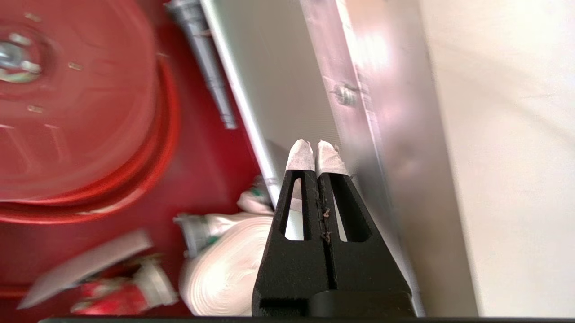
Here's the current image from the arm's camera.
(1) The spot at (190, 204): how much farther than the spot at (148, 178) in millimetres?
Solution: 175 millimeters.
(2) Estimate the camera's range to the spot at (73, 116). Report lengths in millimetres.
Solution: 455 millimeters.
(3) What's the difference between how far the spot at (155, 278) is and how far the spot at (112, 29) is from the camera in millimetres?
Solution: 113 millimeters.
(4) Please identify which of the spot at (39, 112) and the spot at (261, 213) is nearest the camera.
Solution: The spot at (39, 112).
(5) Next, the distance between the spot at (73, 116) and the spot at (261, 213). Report lengths in millimetres.
Solution: 447 millimeters.
